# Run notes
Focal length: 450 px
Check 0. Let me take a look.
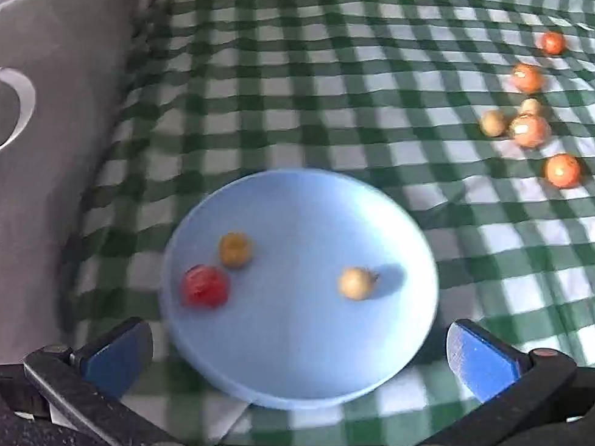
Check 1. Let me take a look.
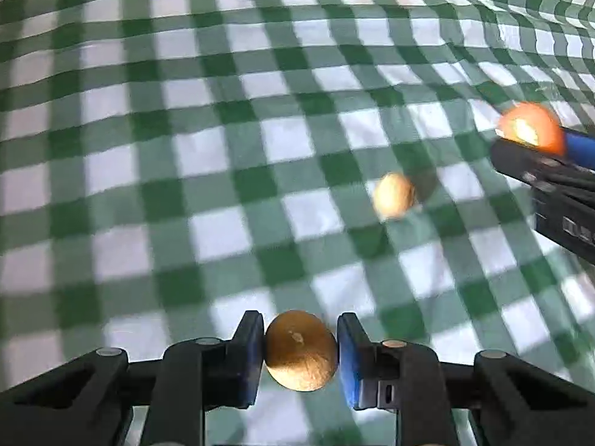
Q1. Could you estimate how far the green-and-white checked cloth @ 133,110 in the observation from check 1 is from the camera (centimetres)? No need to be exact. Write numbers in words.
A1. Twenty-nine centimetres

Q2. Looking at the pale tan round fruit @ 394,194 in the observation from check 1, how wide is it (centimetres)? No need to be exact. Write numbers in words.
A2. Three centimetres

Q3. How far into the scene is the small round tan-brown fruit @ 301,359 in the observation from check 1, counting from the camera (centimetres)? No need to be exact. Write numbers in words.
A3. Thirteen centimetres

